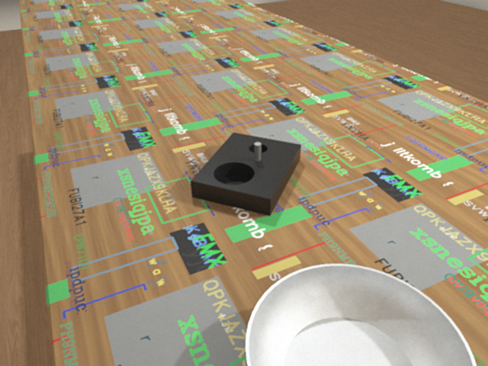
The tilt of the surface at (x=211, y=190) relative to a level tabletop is 89°.
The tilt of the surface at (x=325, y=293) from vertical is 46°.
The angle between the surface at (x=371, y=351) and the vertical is 90°.
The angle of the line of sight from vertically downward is 55°.
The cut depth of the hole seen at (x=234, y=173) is 1.5 cm.
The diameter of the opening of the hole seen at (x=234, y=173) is 3.7 cm.
